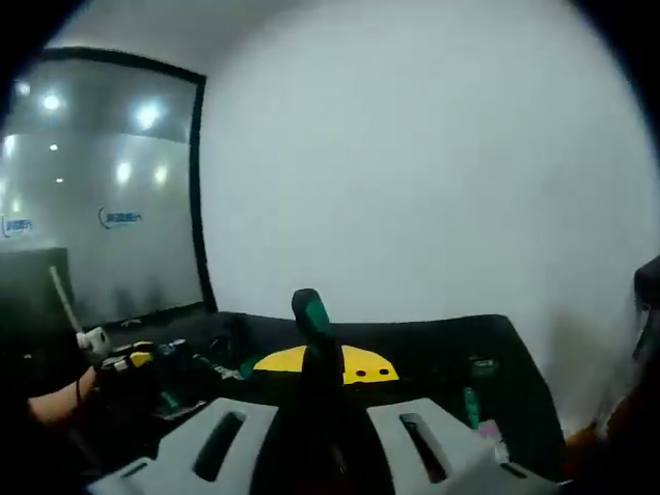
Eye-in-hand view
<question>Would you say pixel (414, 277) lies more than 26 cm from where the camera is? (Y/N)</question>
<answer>Y</answer>
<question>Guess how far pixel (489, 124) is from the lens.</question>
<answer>Close to 39.3 cm.</answer>
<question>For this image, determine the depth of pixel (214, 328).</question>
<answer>Estimated at 70.4 cm.</answer>
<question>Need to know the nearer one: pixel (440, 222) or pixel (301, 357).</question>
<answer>pixel (301, 357)</answer>
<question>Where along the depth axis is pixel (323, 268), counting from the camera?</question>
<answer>The camera is 69.8 cm from pixel (323, 268).</answer>
